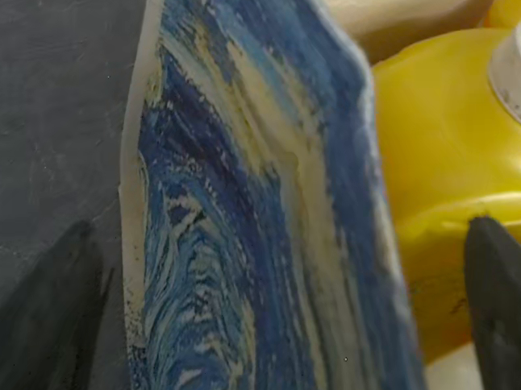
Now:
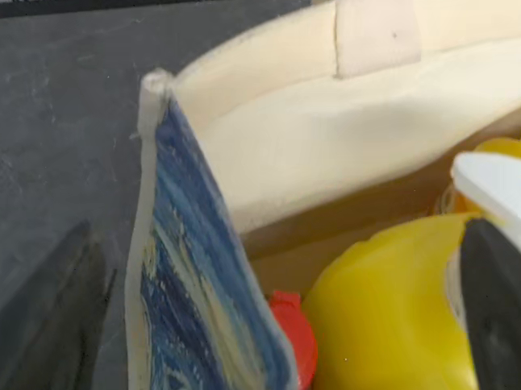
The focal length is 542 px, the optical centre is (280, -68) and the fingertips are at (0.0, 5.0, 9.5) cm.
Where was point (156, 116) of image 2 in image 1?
out of view
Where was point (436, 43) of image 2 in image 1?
out of view
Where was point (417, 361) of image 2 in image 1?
[457, 155]
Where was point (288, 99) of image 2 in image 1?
out of view
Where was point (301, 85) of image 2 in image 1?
out of view
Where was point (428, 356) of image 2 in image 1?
[469, 151]
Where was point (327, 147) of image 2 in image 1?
out of view
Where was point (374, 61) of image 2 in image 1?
out of view
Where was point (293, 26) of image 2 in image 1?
out of view
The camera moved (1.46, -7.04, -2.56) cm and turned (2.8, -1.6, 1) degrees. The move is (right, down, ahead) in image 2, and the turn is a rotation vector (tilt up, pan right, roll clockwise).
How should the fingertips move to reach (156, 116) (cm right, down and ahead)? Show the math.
In image 1: out of view, so can't triangulate
Depth by eye ≈ 16.5 cm
Right of the camera ≈ -3.8 cm
Down from the camera ≈ 5.2 cm
Offset = (right, down, depth) - fingertips = (-3.8, 5.2, 16.5) - (0.0, 5.0, 9.5) = (-3.8, 0.2, 7.0) cm
Between the fingers? no
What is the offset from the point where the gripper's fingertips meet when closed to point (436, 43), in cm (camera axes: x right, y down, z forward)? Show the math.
In image 1: out of view, so can't triangulate
Depth by eye ≈ 23.0 cm
Right of the camera ≈ 6.6 cm
Down from the camera ≈ 4.4 cm
Offset = (right, down, depth) - fingertips = (6.6, 4.4, 23.0) - (0.0, 5.0, 9.5) = (6.6, -0.6, 13.5) cm
Between the fingers? no
